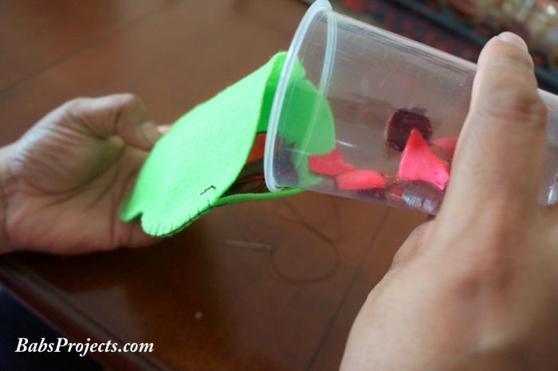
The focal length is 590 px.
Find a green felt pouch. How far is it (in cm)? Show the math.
Position in the image: (220, 152)
Opposite edges: (123, 219), (311, 84)
Apparent span = sqrt((311 - 123)**2 + (219 - 84)**2) = 231 px
Real span ~ 11.0 cm
Depth = focal length * real span / apparent span = 590 * 11.0 / 231 = 28.1 cm
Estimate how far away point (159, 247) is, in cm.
35.3
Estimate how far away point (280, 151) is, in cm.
24.5
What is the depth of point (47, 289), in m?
0.325
